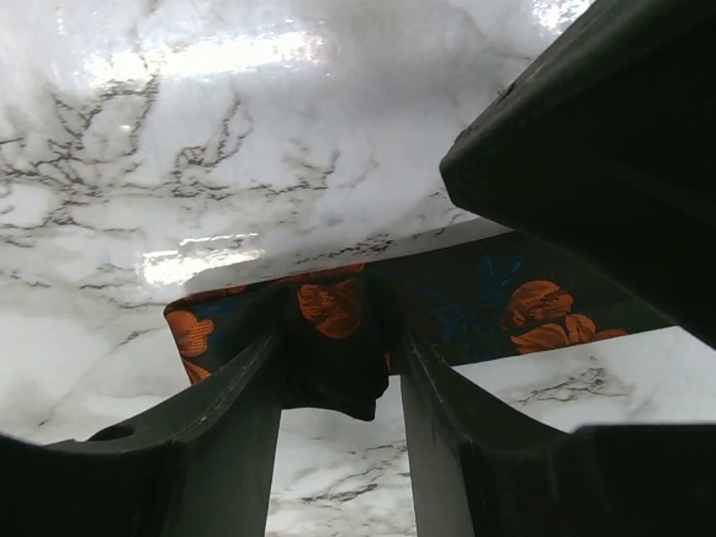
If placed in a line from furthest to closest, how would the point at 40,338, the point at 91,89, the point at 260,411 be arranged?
the point at 40,338 → the point at 91,89 → the point at 260,411

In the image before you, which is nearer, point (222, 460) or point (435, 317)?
point (222, 460)

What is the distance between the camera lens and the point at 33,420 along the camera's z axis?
17.5 centimetres

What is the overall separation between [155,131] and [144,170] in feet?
0.041

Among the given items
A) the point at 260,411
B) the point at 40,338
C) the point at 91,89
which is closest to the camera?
the point at 260,411

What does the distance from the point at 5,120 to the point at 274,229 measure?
8.3 cm

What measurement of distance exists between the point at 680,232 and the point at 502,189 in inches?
1.14

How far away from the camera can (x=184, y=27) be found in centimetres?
13.4

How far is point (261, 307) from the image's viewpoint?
0.151m

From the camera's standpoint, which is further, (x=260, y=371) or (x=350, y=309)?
(x=350, y=309)

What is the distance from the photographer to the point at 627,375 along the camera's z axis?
174 millimetres

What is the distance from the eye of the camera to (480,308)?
0.154m

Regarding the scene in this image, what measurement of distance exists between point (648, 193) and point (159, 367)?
15.8cm

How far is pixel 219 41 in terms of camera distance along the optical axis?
135 millimetres

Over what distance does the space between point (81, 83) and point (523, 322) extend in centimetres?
15.0

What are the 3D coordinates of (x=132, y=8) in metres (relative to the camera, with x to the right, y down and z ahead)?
(-0.061, -0.071, 0.132)

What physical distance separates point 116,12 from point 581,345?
0.178 m

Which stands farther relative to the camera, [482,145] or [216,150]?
[216,150]

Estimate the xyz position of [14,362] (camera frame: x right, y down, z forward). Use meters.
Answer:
(-0.120, 0.033, 0.167)

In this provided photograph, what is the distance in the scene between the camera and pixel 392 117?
5.62 inches

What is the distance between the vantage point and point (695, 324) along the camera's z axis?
68 mm

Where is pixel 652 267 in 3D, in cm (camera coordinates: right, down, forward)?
(4.4, 0.0, 7.2)

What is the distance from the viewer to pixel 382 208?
152 millimetres
